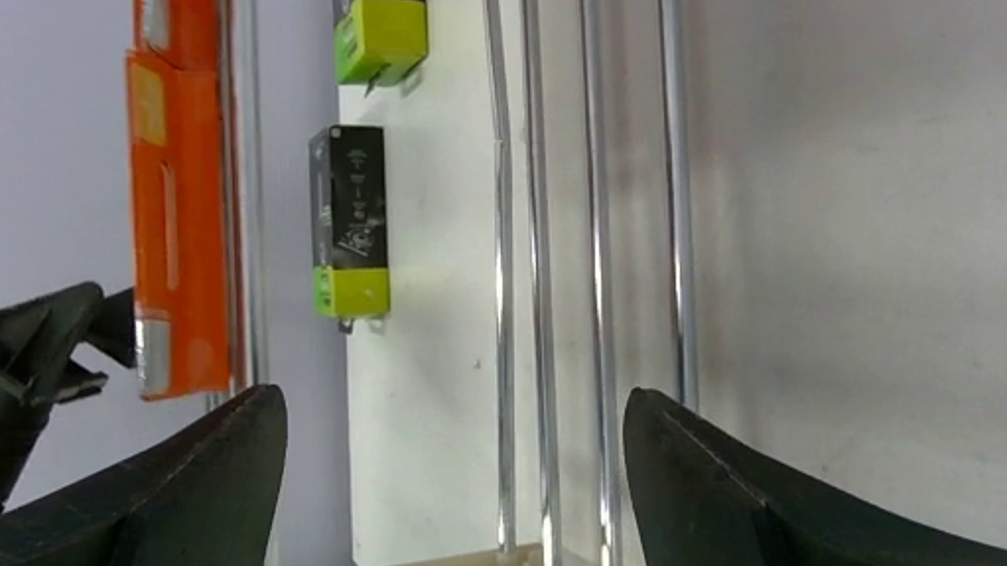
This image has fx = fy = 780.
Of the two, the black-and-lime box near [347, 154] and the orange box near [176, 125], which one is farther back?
the black-and-lime box
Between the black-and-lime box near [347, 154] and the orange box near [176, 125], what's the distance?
52.1 centimetres
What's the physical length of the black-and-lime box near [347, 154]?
18.2 centimetres
